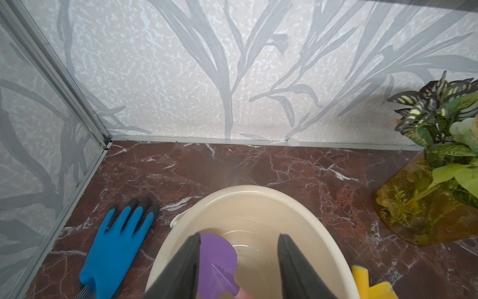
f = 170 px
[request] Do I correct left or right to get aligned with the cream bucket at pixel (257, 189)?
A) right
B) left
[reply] A
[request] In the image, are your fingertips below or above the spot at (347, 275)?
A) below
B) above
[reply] B
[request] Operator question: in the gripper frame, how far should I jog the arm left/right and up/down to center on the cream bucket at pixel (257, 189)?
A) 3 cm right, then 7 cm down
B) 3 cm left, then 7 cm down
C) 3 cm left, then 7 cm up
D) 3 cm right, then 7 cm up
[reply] A
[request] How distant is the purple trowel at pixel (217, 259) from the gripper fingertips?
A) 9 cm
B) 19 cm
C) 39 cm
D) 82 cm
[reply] B
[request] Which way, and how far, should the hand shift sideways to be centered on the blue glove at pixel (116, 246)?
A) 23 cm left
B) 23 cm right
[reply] A
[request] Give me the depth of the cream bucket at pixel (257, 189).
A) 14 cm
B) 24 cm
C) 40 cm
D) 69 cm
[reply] B
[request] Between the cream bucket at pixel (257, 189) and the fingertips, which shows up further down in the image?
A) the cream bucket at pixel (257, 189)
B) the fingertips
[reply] B
